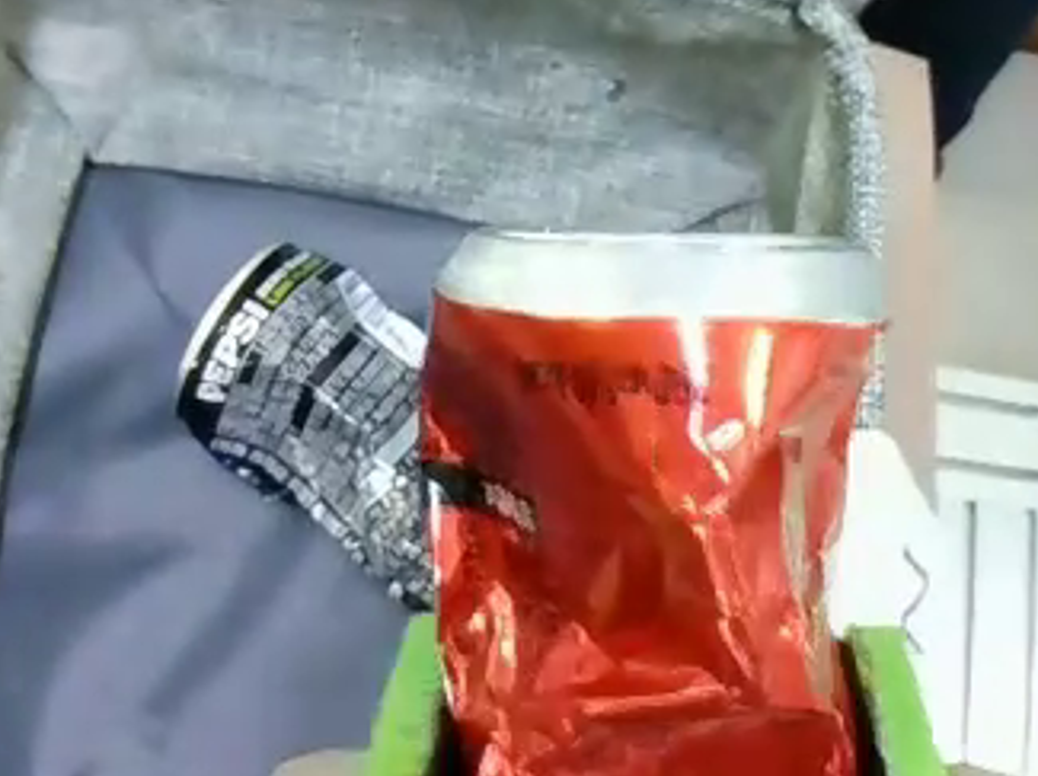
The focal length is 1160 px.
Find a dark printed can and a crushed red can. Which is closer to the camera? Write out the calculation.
Dark printed can: pixel (301, 368), depth ≈ 26.4 cm
Crushed red can: pixel (643, 400), depth ≈ 10.7 cm
Depths: 10.7 < 26.4
Answer: crushed red can
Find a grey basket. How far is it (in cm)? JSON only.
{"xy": [372, 27], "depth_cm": 29.2}
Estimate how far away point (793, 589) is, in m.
0.113
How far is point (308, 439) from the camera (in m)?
0.263
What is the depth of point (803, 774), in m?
0.112
